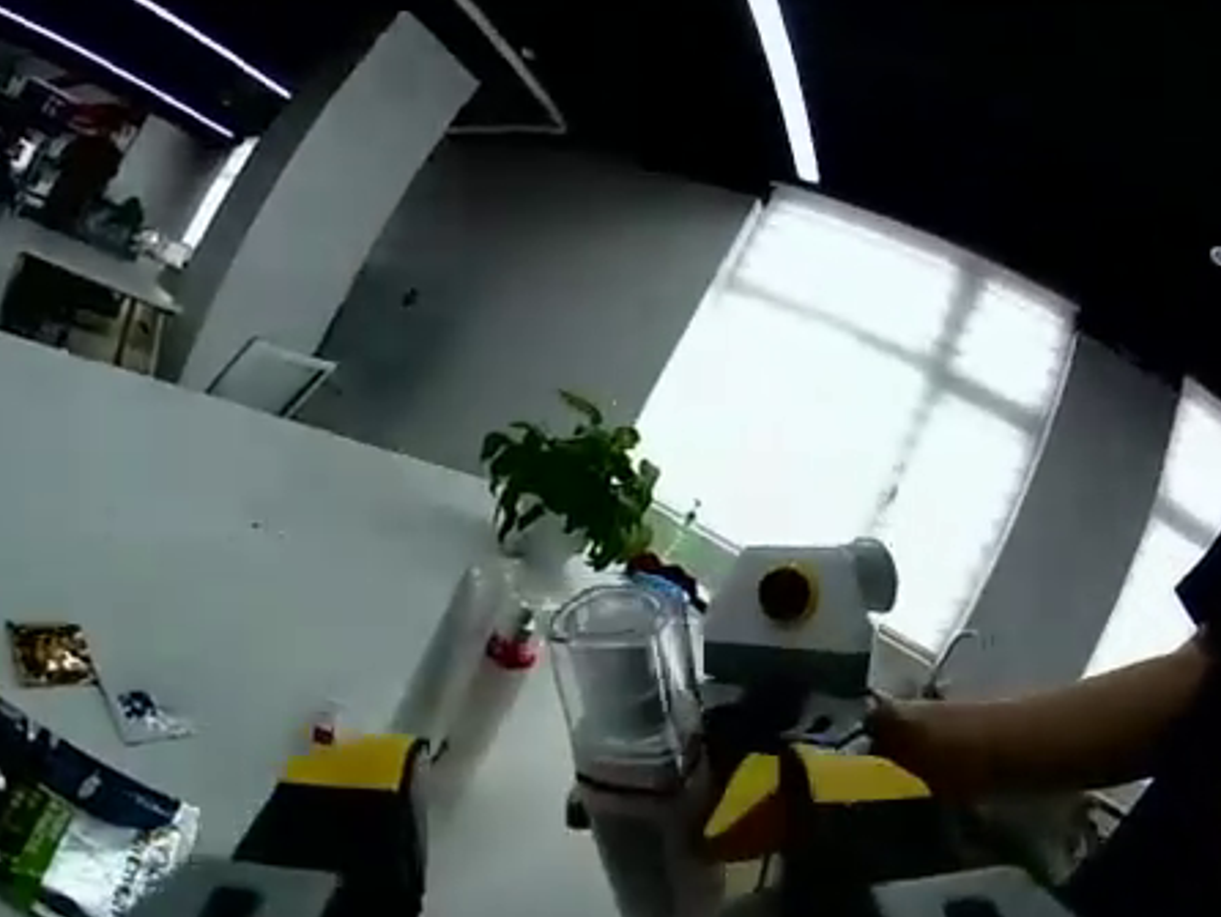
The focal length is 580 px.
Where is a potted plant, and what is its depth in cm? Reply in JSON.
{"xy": [573, 488], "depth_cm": 110.1}
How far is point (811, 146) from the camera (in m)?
2.038
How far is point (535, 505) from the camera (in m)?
1.123
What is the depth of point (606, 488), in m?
1.106
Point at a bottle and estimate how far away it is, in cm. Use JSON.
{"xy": [636, 754], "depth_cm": 12.0}
